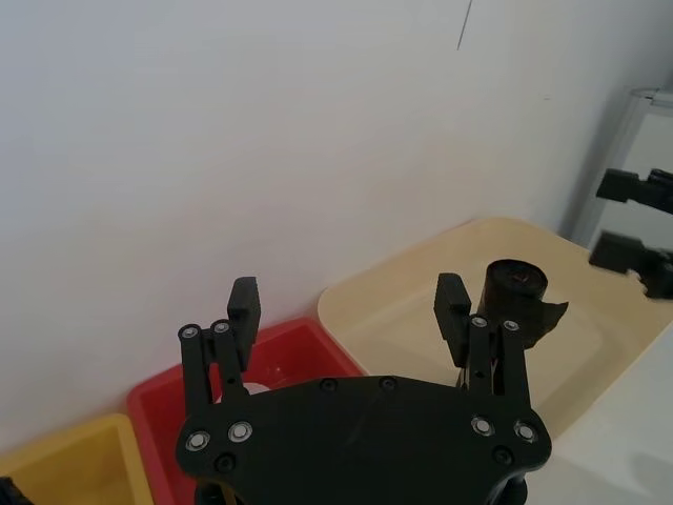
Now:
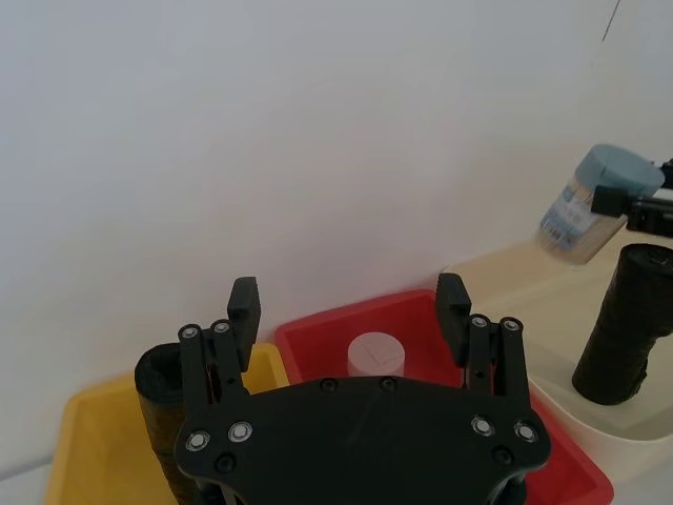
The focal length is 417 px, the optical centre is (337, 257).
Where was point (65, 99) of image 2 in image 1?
out of view
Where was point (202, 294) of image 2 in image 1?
[18, 370]
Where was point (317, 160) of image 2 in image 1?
[151, 196]
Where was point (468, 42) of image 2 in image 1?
[319, 53]
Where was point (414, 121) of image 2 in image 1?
[268, 142]
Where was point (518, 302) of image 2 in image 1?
[403, 312]
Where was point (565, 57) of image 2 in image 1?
[423, 66]
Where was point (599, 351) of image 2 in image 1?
hidden
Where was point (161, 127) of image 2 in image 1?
out of view
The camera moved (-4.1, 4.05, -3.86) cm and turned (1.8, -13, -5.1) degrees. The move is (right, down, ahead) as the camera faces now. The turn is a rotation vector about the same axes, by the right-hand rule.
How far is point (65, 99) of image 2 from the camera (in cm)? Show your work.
In image 1: out of view, so can't triangulate
Estimated depth ≈ 26.7 cm
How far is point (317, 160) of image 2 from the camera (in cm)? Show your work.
In image 1: (151, 196)
Lens distortion: small
Without the rotation = (151, 196) rotated by (-1.8, 13, 5.1) degrees = (261, 202)
Parallax in x = 261 − 317 = -56 px
Pixels from centre = 261 − 337 = -76 px
Depth = (focal length × move right − pixels from centre × move ahead) ÷ parallax = (417 × (-4.1) − (-76) × (-3.86)) ÷ (-56) = (-1709.7 − 293.36) ÷ (-56) = -2003.06 ÷ (-56) = 35.8 cm
